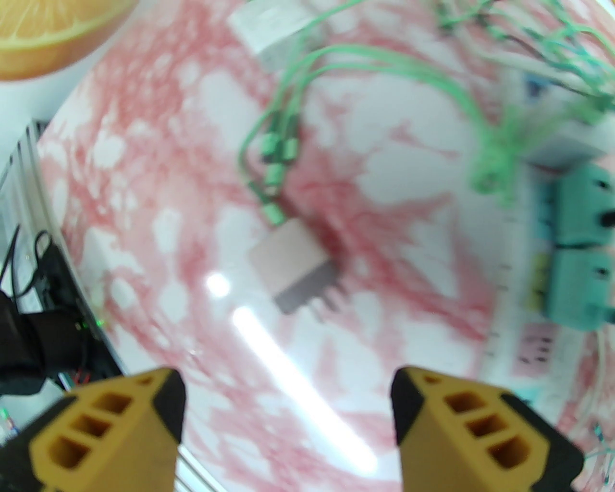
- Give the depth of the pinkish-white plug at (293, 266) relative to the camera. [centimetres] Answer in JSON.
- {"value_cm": 18.2}
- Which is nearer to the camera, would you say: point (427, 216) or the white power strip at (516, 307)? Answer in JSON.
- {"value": "white power strip at (516, 307)"}
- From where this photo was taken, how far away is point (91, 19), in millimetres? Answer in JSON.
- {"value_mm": 273}
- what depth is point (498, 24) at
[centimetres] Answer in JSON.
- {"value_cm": 17.8}
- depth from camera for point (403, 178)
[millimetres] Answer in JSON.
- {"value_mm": 195}
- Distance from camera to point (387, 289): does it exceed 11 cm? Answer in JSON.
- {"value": true}
